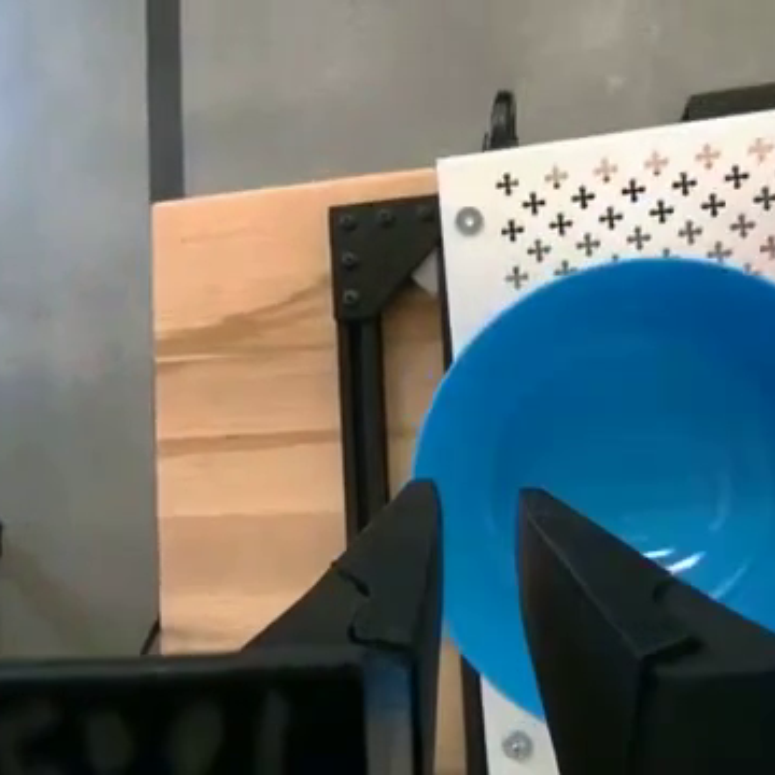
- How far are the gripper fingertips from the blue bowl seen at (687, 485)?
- Approximately 107 millimeters
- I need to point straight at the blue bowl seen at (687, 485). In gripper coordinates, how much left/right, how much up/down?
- 64 millimeters right, 35 millimeters down
